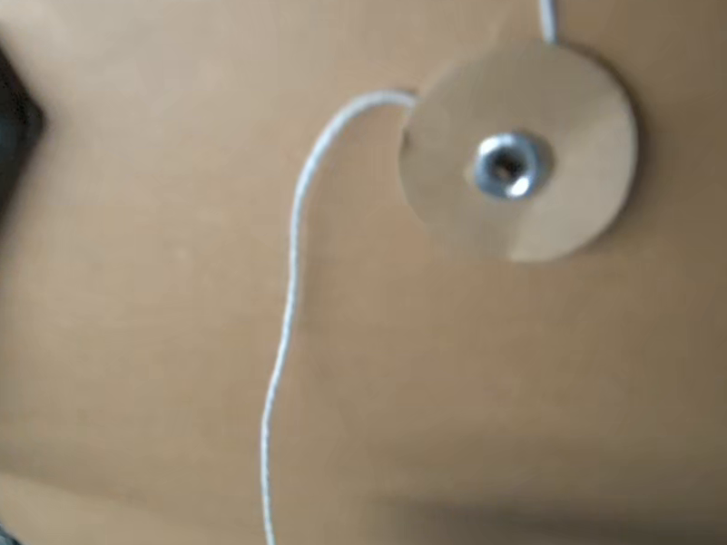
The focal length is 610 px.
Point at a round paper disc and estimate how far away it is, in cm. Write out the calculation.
Pixel: (516, 151)
Endpoints: (404, 129), (634, 171)
Size in the image = sqrt((634 - 404)^2 + (171 - 129)^2) = 234 px
True size: about 2.4 cm
Distance = focal length * true size / size in the image = 610 * 2.4 / 234 = 6.3 cm
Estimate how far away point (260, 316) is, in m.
0.09
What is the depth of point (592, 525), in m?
0.09
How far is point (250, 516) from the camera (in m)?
0.12
